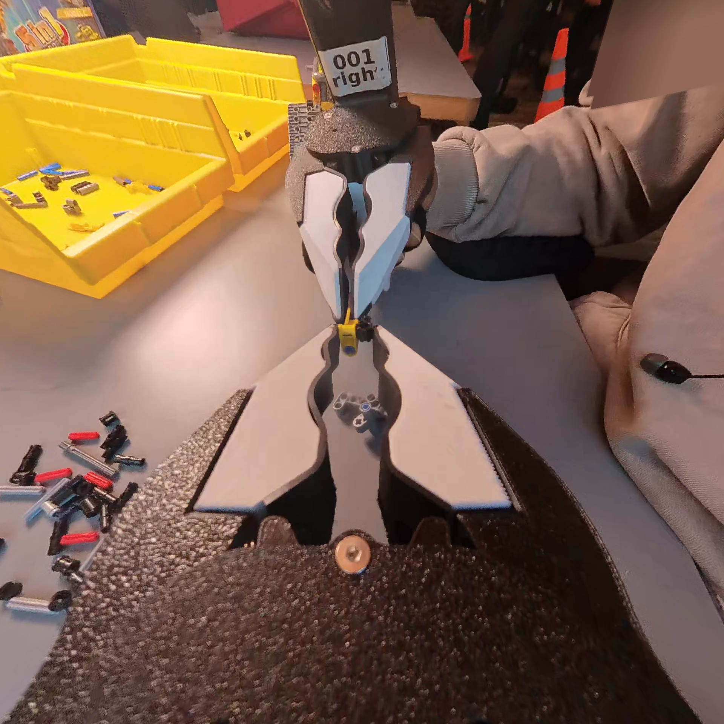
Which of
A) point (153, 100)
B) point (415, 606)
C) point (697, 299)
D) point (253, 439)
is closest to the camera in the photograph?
point (415, 606)

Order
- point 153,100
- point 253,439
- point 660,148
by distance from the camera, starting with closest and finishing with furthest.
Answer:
point 253,439
point 660,148
point 153,100

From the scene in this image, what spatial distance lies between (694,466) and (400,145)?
0.795 ft

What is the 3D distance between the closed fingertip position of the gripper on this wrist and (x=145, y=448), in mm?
159

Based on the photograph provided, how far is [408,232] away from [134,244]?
24.3 centimetres

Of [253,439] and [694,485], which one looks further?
[694,485]

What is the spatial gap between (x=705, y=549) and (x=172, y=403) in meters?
0.33

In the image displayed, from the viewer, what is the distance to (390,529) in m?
0.17

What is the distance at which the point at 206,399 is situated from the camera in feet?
0.70

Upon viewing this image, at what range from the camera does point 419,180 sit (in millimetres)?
172

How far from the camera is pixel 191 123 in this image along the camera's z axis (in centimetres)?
32.0

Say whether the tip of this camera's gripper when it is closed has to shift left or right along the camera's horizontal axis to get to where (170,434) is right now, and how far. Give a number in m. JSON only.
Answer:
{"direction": "left", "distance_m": 0.125}

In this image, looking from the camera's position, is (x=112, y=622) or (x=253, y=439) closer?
(x=112, y=622)

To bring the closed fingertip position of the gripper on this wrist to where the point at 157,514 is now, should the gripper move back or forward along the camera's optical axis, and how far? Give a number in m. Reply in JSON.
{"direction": "back", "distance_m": 0.091}

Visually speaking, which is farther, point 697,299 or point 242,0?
point 242,0

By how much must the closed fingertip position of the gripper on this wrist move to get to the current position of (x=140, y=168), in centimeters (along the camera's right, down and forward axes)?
(-27.4, -22.5, 22.2)

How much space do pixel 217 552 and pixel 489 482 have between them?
2.26 inches

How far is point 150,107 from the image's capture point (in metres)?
0.32

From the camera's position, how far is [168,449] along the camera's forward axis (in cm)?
19.3

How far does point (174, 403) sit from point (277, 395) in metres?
0.16

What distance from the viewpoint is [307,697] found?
0.04m

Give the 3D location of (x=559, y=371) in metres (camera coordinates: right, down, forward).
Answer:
(0.158, 0.008, 0.243)

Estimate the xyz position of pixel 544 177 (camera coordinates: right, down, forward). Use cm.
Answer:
(17.5, -17.7, 29.1)

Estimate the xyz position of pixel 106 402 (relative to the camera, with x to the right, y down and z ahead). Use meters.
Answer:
(-0.176, 0.028, 0.210)

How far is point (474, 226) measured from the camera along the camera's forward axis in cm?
30.8

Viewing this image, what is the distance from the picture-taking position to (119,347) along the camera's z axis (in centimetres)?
23.9

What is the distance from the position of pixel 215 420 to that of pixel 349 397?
0.429ft
